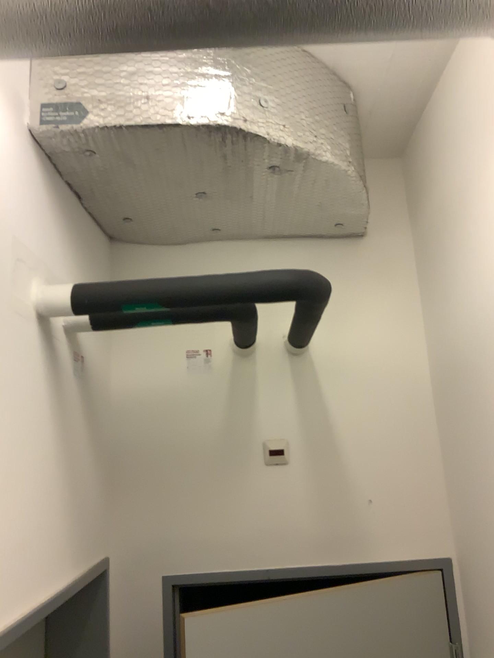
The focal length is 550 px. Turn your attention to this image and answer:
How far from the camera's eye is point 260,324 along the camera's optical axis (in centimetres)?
205

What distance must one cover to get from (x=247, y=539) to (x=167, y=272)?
1.03m

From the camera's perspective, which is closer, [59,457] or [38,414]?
[38,414]

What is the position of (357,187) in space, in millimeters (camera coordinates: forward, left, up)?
(1908, -387, 465)

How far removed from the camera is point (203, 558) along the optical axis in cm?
191

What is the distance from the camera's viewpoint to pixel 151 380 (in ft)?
6.69

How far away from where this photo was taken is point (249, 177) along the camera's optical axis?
168cm

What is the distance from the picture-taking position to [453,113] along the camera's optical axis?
1683 mm

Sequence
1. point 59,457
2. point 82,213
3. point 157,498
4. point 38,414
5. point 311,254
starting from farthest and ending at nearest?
point 311,254, point 157,498, point 82,213, point 59,457, point 38,414

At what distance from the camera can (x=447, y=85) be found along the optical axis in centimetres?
171

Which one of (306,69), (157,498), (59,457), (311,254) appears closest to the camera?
(59,457)

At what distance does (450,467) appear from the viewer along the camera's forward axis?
1.90 m

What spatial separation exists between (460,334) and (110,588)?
1.43 m

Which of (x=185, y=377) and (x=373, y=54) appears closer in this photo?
(x=373, y=54)

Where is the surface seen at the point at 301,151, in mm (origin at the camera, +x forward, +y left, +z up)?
(1557, -156, 481)

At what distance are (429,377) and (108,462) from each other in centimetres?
120

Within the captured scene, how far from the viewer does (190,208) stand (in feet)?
6.11

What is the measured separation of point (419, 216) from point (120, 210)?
109 cm

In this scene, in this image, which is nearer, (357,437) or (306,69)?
(306,69)

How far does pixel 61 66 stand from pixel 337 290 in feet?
4.01

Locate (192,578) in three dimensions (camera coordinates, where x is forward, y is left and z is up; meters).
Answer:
(1.84, 0.18, -0.86)

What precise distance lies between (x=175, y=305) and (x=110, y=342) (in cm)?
63

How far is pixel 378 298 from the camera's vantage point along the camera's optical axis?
2145mm
